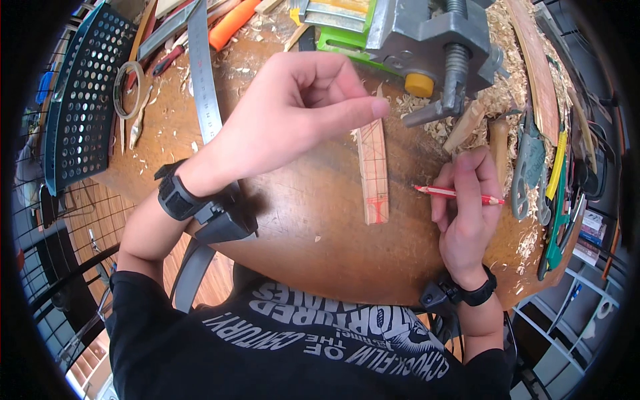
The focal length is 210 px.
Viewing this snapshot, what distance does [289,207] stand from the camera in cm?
20.6

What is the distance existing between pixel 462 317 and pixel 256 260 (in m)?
0.316

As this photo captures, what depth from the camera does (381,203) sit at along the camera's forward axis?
19.3 centimetres

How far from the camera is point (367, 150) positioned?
0.182m

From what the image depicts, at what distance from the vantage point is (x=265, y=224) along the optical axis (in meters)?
0.212

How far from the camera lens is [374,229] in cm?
21.2

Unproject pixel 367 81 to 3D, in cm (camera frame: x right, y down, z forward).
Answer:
(4.3, -12.0, 17.7)

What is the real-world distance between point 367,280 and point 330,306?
85 millimetres

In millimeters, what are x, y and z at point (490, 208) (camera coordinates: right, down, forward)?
(134, 6, 124)

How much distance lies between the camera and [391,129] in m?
0.188

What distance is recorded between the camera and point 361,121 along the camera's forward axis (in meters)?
0.121

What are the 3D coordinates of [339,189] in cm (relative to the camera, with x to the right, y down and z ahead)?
(1.5, -1.2, 20.3)

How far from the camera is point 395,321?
21.9 cm

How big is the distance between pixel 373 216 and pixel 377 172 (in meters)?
0.043

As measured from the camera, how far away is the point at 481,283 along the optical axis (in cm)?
16.0
